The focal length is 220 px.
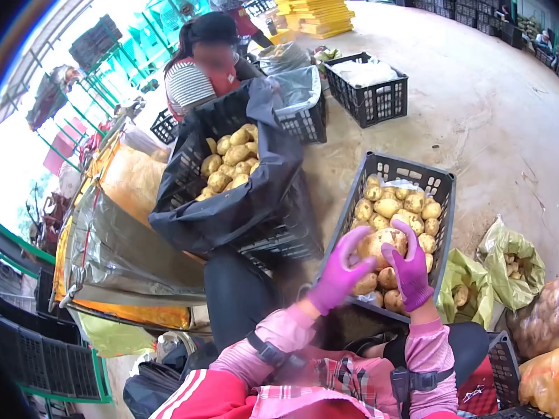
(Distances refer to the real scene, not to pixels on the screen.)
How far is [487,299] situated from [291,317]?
1.988 ft

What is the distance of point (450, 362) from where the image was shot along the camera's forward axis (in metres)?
0.202

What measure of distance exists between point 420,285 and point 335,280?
146mm

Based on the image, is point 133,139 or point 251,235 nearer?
point 251,235

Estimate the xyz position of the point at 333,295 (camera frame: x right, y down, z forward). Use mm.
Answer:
(90, 147, 338)

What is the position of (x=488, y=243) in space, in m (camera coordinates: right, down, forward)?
(0.802, 0.113, 0.523)

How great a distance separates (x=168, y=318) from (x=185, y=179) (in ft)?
2.171

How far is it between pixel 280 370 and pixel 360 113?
3.865 ft

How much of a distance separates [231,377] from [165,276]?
0.402 metres

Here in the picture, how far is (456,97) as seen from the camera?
37.68 inches

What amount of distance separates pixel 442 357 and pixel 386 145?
1004 mm

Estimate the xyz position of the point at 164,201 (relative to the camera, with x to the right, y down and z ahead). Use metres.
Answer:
(-0.323, -0.027, 0.540)

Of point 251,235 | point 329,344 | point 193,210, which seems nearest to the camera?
point 193,210

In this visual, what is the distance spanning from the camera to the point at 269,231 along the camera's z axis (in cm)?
61.1

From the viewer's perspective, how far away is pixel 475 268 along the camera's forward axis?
0.454 m

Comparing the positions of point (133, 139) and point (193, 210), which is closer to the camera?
point (193, 210)

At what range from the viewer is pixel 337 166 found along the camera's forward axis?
3.348ft

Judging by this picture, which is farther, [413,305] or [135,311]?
[135,311]

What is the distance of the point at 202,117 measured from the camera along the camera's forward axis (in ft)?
2.366

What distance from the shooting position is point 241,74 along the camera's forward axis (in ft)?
3.323

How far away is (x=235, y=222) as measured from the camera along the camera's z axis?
0.471m

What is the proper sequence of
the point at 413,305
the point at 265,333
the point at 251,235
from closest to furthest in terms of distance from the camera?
the point at 413,305
the point at 265,333
the point at 251,235

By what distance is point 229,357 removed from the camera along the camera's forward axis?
30.8 centimetres
